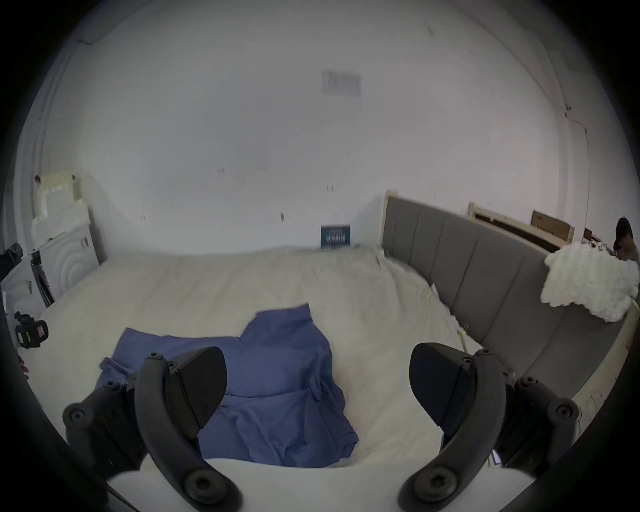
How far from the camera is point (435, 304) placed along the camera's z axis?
1.726 feet

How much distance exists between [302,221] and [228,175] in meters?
0.495

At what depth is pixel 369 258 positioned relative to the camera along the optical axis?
898mm

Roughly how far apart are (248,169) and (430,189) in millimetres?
1145

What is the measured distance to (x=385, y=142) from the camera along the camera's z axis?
37.02 inches

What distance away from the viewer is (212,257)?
37.77 inches

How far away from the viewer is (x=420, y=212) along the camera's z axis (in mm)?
683

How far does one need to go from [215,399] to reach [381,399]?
1.209ft

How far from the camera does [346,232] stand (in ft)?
3.698

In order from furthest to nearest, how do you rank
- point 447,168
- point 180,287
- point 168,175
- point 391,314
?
point 447,168 → point 168,175 → point 180,287 → point 391,314

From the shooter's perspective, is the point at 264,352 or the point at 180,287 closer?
the point at 264,352

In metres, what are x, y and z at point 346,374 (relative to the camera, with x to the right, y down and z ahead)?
(0.057, 0.261, 0.365)

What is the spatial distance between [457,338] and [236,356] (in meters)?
0.573

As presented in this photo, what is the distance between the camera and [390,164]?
3.271 ft

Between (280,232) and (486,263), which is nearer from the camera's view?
(486,263)

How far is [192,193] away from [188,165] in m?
0.170

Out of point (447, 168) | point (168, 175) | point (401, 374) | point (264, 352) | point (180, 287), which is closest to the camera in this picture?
point (401, 374)

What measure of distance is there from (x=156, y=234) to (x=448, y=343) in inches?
61.67

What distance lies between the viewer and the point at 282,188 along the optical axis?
978 millimetres

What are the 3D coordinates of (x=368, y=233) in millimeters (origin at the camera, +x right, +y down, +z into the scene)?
(300, -143, 1149)

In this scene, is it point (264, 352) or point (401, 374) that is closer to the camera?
point (401, 374)

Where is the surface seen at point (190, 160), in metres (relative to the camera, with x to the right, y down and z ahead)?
(-0.732, -0.541, 0.820)

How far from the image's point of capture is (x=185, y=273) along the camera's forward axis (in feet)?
2.515
